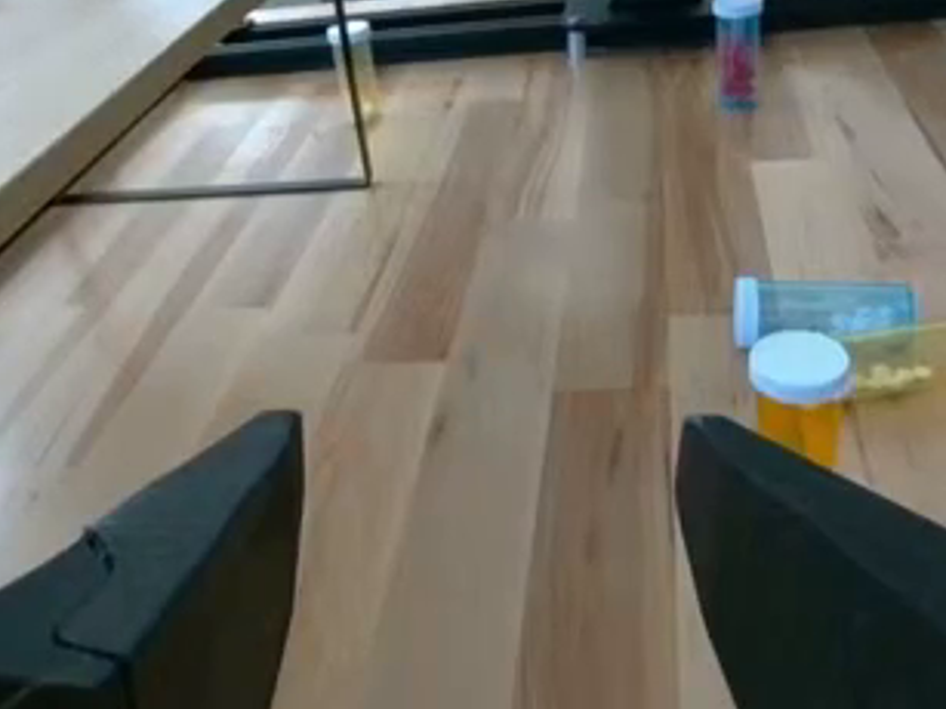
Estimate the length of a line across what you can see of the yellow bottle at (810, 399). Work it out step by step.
Actual size ≈ 2.2 cm
Edge pixels: (756, 399), (842, 399)
Size in pixels = 842 - 756 = 86 px
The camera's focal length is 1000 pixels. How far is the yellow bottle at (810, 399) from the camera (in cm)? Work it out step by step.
Distance = focal length × actual size / size in pixels = 1000 × 2.2 / 86 = 25.6 cm
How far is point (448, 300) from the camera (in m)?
0.442
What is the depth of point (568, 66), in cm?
67.9
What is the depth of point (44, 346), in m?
0.459
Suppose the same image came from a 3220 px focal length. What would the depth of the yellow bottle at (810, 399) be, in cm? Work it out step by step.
Distance = focal length × actual size / size in pixels = 3220 × 2.2 / 86 = 82.4 cm
